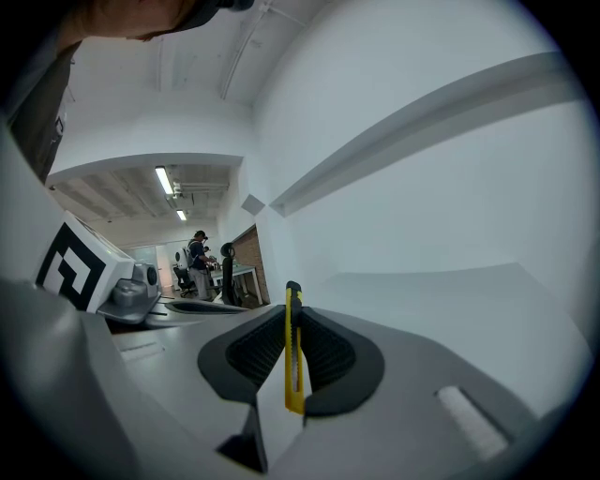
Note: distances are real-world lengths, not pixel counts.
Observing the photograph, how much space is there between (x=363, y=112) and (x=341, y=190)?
48.3 centimetres

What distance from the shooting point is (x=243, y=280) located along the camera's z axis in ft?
11.677

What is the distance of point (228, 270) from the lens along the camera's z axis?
1.562m

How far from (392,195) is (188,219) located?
22.733 ft

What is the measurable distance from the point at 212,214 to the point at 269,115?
5.520 meters

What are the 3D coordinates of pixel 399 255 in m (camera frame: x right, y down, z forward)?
(0.534, 0.094, 0.651)

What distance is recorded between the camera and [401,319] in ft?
1.094

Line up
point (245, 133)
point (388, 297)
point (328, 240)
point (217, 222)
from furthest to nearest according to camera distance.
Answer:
point (217, 222)
point (245, 133)
point (328, 240)
point (388, 297)

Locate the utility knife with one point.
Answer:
(294, 370)

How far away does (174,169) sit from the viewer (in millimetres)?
2495

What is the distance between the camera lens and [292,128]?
961 millimetres

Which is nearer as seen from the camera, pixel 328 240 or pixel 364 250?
pixel 364 250

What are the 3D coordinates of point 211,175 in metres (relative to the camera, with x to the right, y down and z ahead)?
(-2.290, -1.631, 3.208)

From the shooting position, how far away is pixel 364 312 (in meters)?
0.438

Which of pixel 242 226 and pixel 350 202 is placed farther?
pixel 242 226

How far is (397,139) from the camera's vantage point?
1.804 ft

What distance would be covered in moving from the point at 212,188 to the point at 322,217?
11.407 ft

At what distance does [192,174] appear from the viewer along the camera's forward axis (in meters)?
2.937
